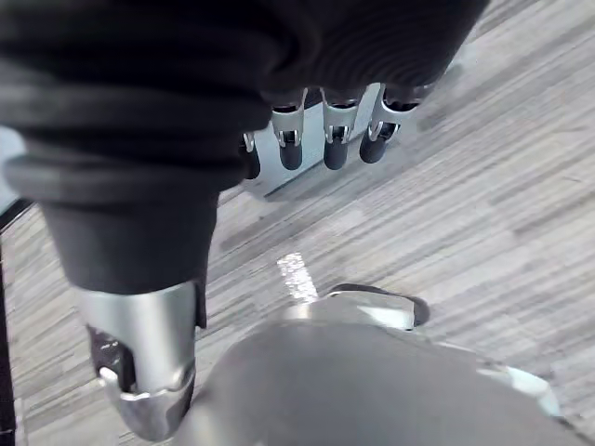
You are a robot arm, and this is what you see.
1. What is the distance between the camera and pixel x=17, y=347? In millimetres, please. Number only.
947
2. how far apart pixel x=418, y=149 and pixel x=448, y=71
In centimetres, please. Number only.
17.6
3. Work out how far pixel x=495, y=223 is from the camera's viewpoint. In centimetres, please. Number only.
49.6
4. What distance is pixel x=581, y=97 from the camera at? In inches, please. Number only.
19.0
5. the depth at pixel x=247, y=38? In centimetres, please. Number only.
4.9
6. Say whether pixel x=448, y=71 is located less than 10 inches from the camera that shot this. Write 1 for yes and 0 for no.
0
